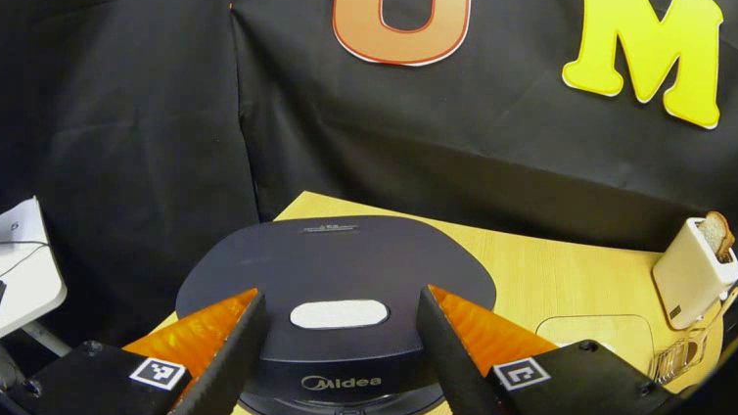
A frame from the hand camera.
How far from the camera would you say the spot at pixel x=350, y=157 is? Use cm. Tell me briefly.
65.5 cm or so.
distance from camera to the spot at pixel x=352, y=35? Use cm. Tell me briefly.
Roughly 52.4 cm.
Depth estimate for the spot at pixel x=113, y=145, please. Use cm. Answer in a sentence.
I'd say 56.2 cm.
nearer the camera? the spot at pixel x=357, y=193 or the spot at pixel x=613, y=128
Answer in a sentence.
The spot at pixel x=613, y=128 is closest.
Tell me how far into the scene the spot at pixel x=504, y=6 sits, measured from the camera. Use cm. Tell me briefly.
Estimated at 37.5 cm.
